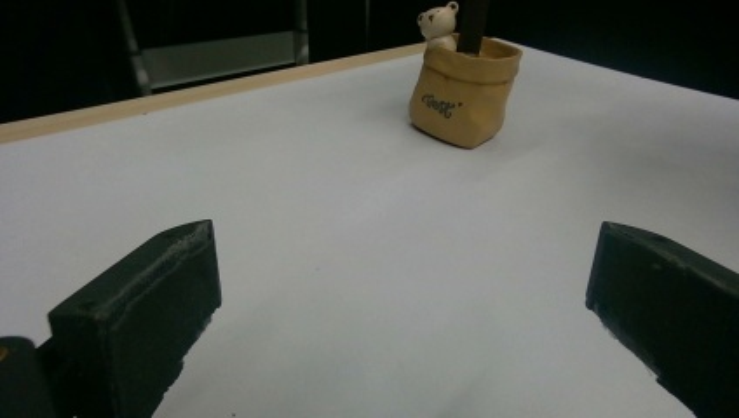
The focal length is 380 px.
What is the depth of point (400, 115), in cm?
37.9
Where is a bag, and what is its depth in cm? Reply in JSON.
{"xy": [466, 82], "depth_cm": 29.7}
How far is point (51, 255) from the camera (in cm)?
20.0
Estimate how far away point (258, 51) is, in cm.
176.1
